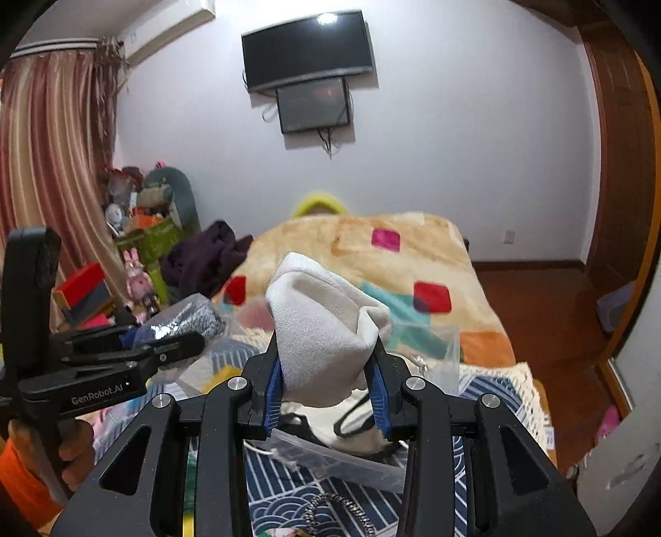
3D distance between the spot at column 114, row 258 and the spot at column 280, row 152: 1.36 m
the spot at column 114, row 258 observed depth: 1.35 m
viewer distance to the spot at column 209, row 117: 1.33 m
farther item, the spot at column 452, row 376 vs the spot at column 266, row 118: The spot at column 266, row 118
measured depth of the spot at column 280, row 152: 1.41 m
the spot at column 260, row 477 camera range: 0.18 m
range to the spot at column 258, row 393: 0.07 m
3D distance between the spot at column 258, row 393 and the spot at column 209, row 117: 1.80 m
